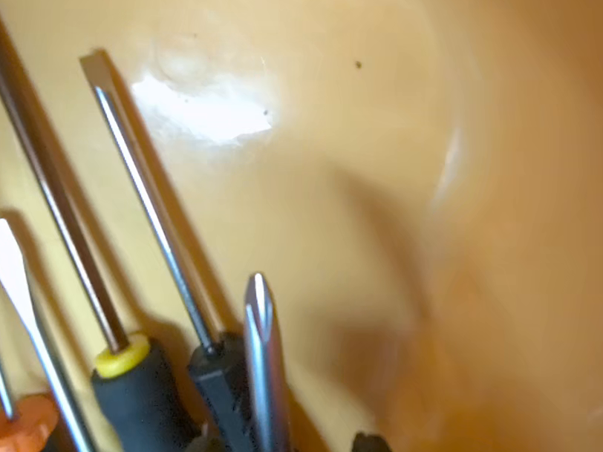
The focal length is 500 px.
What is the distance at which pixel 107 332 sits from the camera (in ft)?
0.43

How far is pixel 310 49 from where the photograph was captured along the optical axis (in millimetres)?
115

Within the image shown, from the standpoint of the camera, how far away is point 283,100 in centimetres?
12.0

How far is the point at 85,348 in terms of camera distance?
136mm

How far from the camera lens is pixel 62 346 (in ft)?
0.44

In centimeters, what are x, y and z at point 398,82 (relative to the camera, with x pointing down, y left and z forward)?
(-3.2, -2.3, 11.7)

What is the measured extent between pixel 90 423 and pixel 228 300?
0.164ft

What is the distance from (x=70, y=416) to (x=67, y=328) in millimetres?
22

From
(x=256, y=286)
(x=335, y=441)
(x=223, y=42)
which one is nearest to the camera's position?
(x=256, y=286)

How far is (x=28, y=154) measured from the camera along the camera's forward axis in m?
0.12

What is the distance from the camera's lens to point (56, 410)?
0.449 feet

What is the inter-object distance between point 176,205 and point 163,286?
21 millimetres

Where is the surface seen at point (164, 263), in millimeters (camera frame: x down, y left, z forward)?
(9, 36, 132)

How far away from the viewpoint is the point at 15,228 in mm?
128

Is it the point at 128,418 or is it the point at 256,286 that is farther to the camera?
the point at 128,418

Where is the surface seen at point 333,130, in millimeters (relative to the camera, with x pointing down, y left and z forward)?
(-22, -8, 121)

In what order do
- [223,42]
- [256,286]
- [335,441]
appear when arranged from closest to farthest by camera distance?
[256,286], [223,42], [335,441]

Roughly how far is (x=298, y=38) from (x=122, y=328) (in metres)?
0.08

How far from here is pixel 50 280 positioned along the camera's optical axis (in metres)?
0.13

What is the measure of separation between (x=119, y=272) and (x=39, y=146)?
1.41 inches

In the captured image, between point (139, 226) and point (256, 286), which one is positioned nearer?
point (256, 286)
